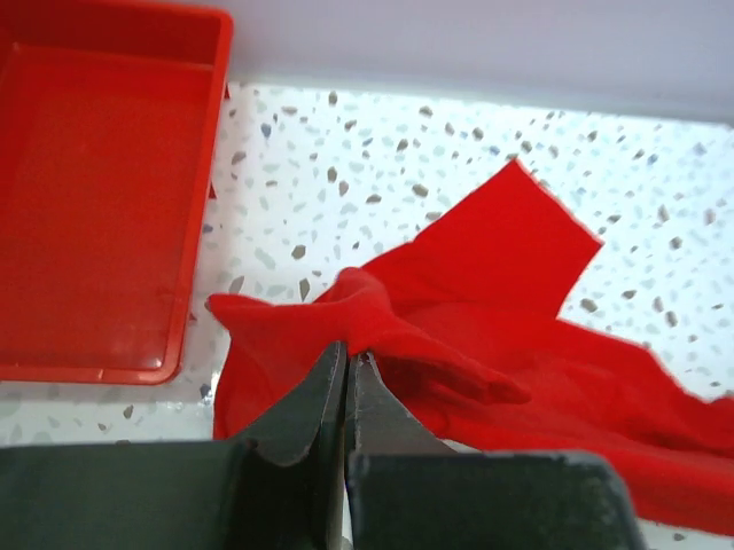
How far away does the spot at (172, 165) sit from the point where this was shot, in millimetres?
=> Roughly 519 mm.
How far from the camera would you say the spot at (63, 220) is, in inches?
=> Roughly 18.9 in.
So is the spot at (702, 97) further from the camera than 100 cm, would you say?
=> No.
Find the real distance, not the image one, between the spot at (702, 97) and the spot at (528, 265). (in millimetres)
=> Roughly 429 mm.
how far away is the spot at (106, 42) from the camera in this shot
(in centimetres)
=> Roughly 54.0 cm.
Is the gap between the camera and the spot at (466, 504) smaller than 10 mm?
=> No.
